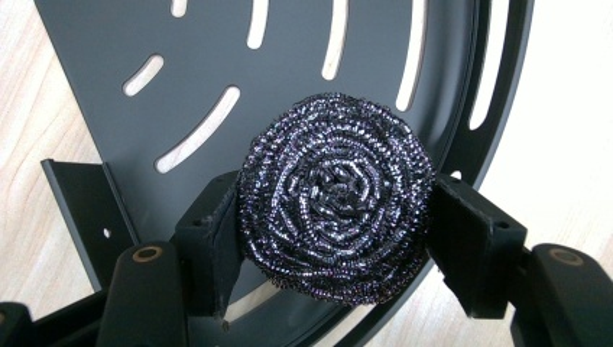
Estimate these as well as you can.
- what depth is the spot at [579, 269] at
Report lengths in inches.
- around 2.4 inches
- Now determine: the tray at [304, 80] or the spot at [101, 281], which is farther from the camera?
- the tray at [304, 80]
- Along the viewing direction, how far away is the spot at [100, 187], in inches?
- around 5.6 inches
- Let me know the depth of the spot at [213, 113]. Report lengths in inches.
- around 6.2 inches
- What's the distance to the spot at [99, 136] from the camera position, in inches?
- around 6.1 inches
